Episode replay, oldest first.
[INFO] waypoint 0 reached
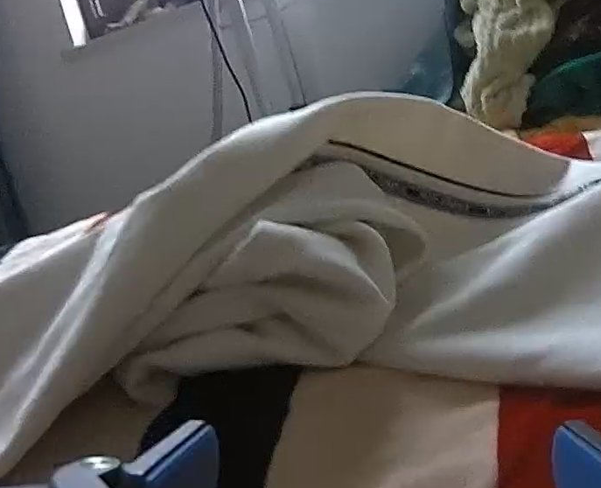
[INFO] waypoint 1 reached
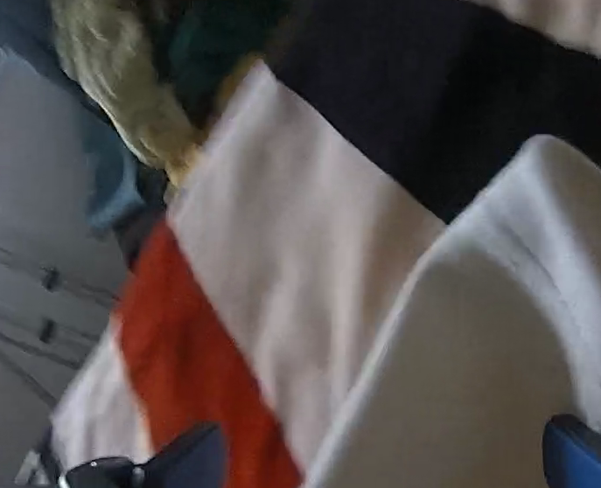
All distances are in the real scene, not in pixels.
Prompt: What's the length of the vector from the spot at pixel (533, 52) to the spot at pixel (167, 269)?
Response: 26.0 cm

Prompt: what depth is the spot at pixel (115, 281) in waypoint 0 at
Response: 36.1 cm

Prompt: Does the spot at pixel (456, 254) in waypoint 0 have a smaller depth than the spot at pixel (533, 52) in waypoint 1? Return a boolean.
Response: false

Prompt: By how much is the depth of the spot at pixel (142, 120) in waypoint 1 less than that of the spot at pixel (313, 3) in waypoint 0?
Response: 53.4 cm

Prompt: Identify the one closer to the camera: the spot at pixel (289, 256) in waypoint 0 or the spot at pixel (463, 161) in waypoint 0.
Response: the spot at pixel (289, 256) in waypoint 0

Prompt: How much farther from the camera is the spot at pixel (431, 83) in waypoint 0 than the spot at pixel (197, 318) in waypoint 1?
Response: 107.2 cm

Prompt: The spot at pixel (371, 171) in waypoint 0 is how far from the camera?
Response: 41.4 cm

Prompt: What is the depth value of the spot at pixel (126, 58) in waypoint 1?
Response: 102.5 cm

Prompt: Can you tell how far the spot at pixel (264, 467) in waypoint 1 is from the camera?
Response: 26.4 cm

